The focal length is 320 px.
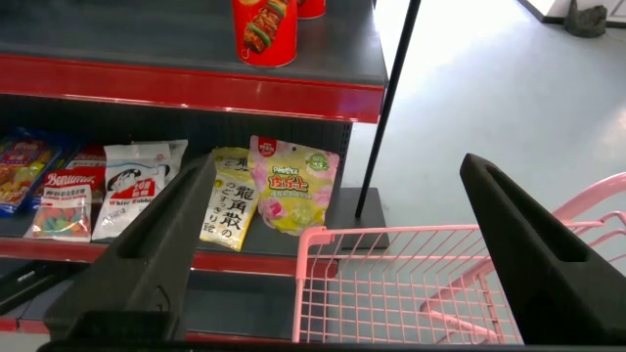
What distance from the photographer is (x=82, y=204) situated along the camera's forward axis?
0.674 metres

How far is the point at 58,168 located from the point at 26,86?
1.597 ft

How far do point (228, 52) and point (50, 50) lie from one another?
0.605ft

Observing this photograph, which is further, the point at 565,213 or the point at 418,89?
the point at 418,89

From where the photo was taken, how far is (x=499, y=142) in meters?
1.820

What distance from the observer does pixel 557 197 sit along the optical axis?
1561mm

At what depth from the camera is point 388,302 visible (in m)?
1.069

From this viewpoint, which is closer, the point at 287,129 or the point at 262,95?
the point at 262,95

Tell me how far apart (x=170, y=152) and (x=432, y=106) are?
1.683 m

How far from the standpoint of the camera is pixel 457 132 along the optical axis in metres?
1.852

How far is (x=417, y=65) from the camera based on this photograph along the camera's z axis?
7.416ft

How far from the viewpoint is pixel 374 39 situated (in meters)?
0.394

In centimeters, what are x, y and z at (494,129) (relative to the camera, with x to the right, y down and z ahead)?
(108.8, -27.5, 189.1)

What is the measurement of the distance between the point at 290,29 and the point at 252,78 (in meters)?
0.061

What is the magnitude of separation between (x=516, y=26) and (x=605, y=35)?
2.824ft

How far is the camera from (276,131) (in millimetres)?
779

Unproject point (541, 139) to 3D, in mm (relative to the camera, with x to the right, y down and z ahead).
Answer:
(1338, -213, 1851)

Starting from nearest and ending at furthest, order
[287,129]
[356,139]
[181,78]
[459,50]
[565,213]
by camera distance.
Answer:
[181,78] < [565,213] < [287,129] < [356,139] < [459,50]

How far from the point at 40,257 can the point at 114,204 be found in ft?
0.602

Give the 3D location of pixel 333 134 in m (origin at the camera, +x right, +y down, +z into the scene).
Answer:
(0.055, -0.100, 0.772)

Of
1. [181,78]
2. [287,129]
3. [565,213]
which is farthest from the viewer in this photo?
[287,129]

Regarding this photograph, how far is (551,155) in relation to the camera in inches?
69.31

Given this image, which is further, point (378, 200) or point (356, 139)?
point (356, 139)
